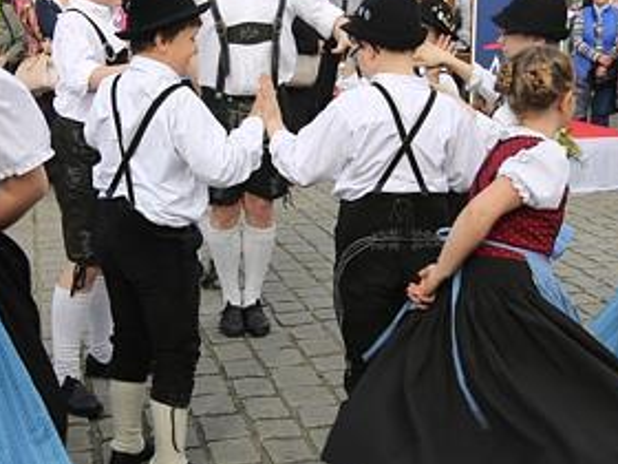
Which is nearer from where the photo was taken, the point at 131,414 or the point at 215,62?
the point at 131,414

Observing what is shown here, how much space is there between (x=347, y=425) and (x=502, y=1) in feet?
29.4

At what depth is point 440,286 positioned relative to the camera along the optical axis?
10.9ft

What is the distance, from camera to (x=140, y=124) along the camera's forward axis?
354 centimetres

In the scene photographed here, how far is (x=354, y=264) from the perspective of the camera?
3.66m

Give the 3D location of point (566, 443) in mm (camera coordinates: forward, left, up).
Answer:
(2949, -711, -584)

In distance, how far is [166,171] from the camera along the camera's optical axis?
3.60 m

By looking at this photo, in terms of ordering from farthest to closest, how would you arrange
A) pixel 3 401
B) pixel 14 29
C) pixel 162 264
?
pixel 14 29 > pixel 162 264 > pixel 3 401

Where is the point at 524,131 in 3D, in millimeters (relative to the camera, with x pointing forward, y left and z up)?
(3272, -661, 309)

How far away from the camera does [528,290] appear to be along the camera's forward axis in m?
3.21

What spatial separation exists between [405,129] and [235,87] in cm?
220

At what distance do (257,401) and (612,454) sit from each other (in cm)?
205

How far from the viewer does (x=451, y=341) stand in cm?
320

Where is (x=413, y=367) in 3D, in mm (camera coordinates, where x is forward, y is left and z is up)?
(3206, -316, -411)

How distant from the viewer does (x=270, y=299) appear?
20.4 feet

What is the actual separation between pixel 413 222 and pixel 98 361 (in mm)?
2021

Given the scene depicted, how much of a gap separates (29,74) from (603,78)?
6801 millimetres

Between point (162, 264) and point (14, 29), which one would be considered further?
point (14, 29)

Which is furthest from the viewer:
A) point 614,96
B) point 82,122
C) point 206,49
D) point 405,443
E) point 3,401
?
point 614,96

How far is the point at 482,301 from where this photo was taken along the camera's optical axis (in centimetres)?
321

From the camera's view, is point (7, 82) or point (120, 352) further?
point (120, 352)

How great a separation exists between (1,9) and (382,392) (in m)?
6.76

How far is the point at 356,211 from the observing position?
360 centimetres
